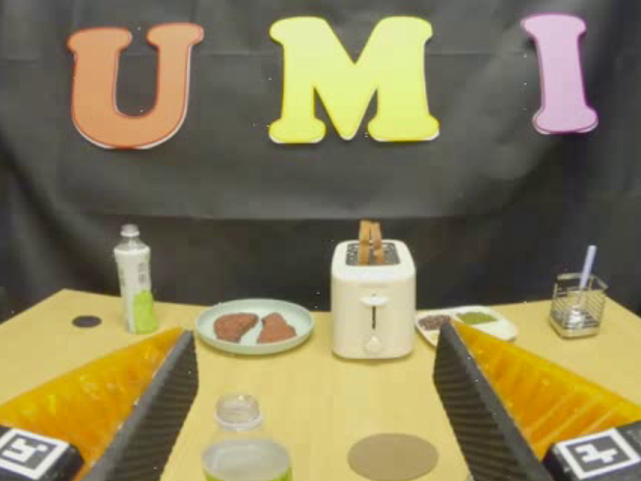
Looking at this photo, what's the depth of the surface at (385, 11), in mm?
907 millimetres or so.
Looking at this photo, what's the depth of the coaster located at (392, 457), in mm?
488 millimetres or so.
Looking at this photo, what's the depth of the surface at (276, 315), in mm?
876 millimetres or so.
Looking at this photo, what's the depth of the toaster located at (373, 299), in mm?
710 millimetres or so.
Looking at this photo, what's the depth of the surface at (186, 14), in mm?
906 millimetres or so.
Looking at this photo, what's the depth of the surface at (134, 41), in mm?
912 millimetres or so.
